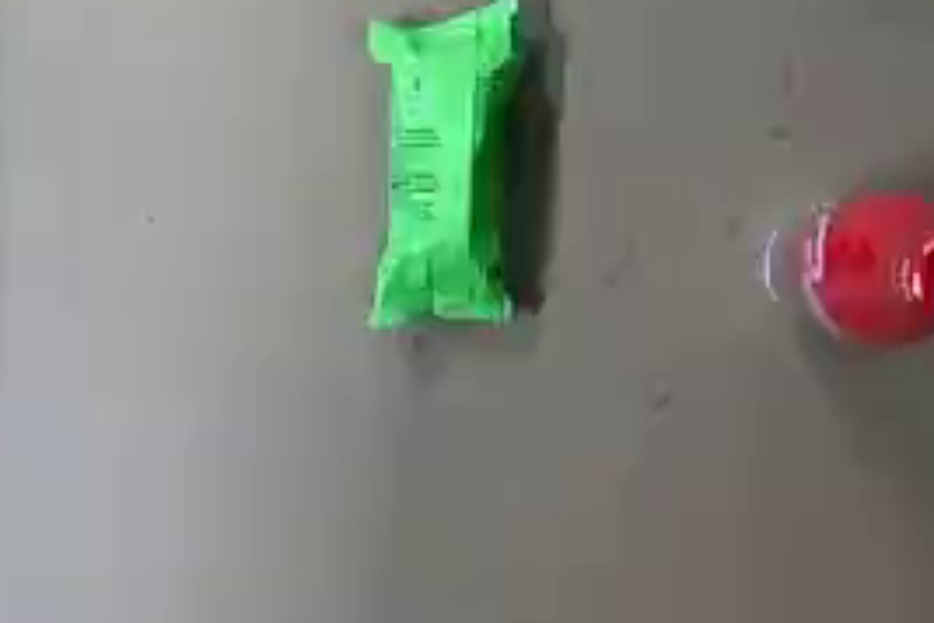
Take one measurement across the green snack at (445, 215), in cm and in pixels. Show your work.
True size ≈ 11.4 cm
Endpoints: (444, 23), (447, 321)
Apparent size = √((447 - 444)² + (321 - 23)²) = 298 px
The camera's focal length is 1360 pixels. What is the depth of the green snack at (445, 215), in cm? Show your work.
Distance from the camera = focal length × true size / apparent size = 1360 × 11.4 / 298 = 52.0 cm
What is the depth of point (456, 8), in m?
0.538
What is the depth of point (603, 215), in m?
0.549
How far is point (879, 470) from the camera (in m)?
0.561
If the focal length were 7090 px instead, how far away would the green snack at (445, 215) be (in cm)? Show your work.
Distance from the camera = focal length × true size / apparent size = 7090 × 11.4 / 298 = 271.2 cm
